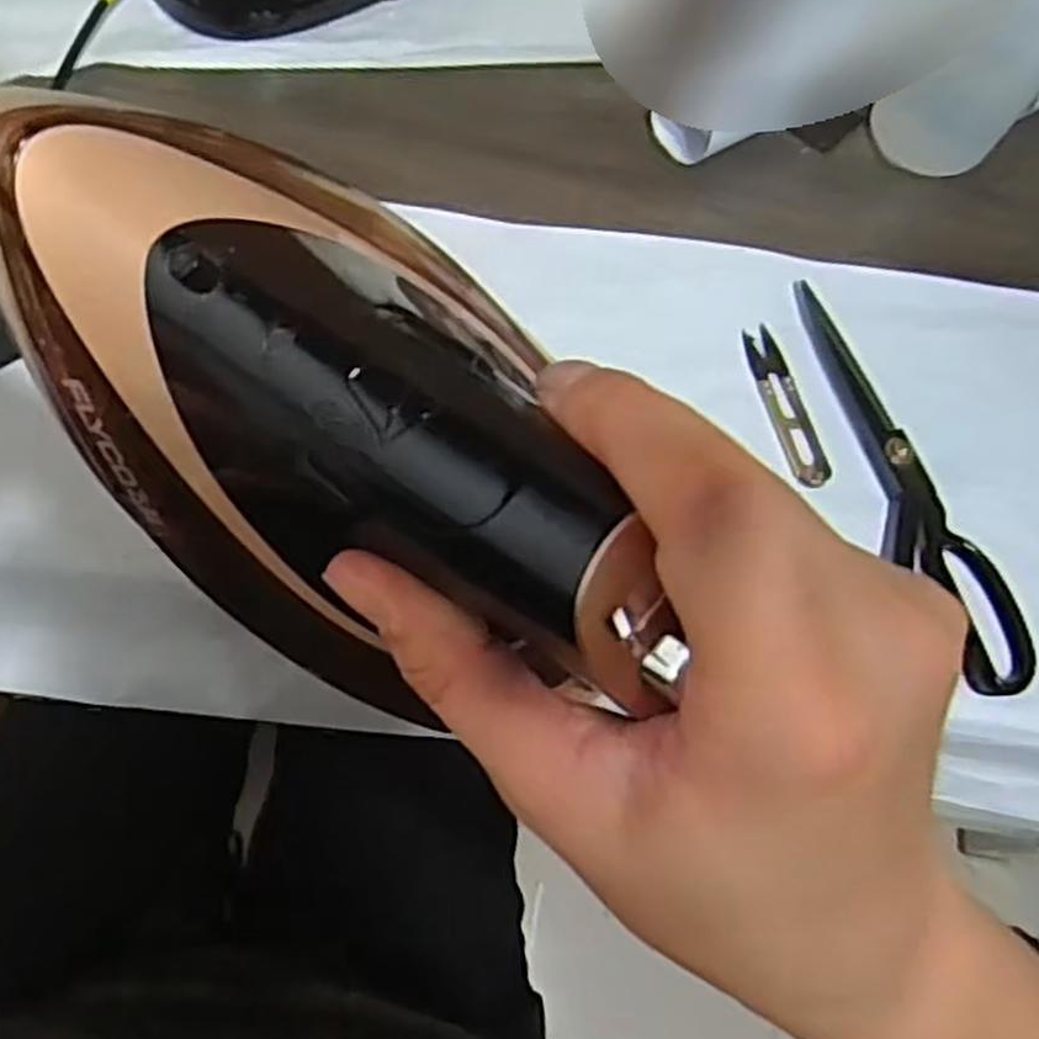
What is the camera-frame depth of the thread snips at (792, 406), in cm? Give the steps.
Edges: (754, 332), (819, 488)
True size across the view ~ 9.6 cm
Apparent size = sqrt((819 - 754)**2 + (488 - 332)**2) = 169 px
Focal length ~ 960 px
Depth = focal length * true size / apparent size = 960 * 9.6 / 169 = 54.5 cm
